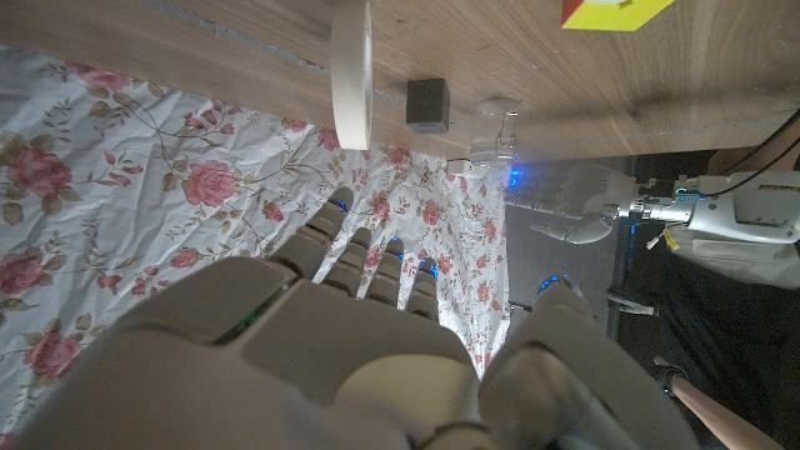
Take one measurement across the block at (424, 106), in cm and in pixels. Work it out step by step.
Physical span ≈ 5.9 cm
Opposite edges: (406, 106), (449, 106)
Span in the image = 449 − 406 = 43 px
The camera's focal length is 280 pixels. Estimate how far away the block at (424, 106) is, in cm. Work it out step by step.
Depth = focal length × physical span ÷ span in the image = 280 × 5.9 ÷ 43 = 38.4 cm
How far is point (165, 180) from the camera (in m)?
0.466
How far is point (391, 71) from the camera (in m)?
0.361
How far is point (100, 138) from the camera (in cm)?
41.3
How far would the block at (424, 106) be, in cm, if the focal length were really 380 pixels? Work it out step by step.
Depth = focal length × physical span ÷ span in the image = 380 × 5.9 ÷ 43 = 52.1 cm
